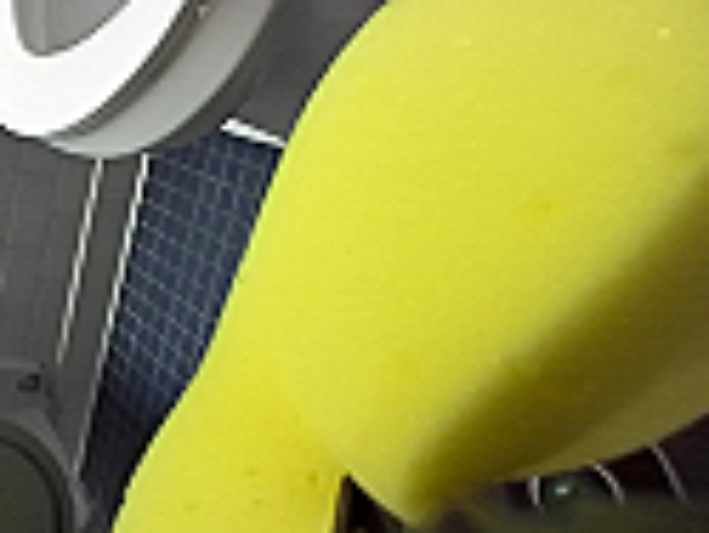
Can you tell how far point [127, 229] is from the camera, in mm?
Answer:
1131 mm.
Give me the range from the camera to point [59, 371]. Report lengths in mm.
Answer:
1127 mm.
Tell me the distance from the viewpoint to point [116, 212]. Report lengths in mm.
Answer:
1093 mm.
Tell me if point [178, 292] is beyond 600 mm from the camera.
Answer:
Yes.
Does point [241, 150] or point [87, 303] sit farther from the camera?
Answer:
Point [87, 303].
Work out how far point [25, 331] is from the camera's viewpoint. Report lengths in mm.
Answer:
1027 mm.
